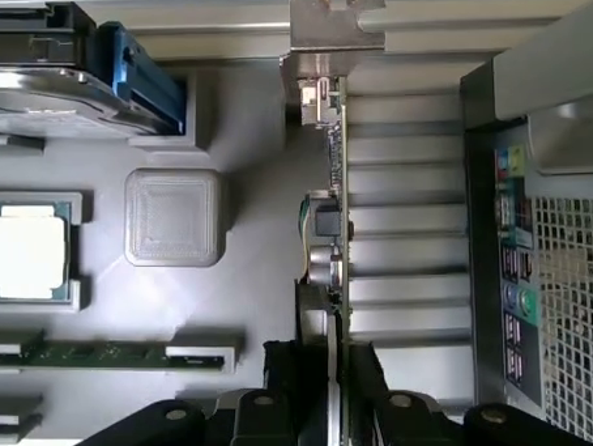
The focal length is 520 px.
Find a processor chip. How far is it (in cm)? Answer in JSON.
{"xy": [28, 251], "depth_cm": 27.4}
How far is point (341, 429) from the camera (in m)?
0.122
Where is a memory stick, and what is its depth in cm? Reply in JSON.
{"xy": [98, 351], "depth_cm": 27.4}
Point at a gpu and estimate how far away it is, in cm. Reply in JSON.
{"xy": [333, 238], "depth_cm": 14.4}
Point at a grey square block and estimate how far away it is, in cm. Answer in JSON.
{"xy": [176, 216], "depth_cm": 15.0}
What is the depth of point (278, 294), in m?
0.289
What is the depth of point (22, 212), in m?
0.277
